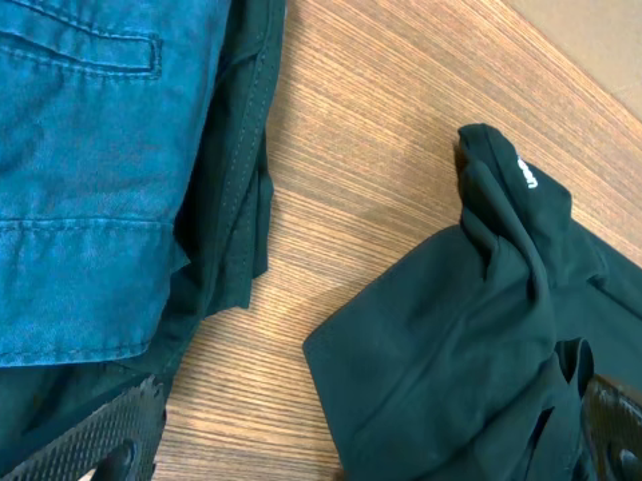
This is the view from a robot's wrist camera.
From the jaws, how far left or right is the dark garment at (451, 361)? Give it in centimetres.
4.7 cm right
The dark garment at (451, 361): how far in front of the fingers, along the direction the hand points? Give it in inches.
About 5.4 in
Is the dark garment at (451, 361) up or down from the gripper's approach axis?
Down
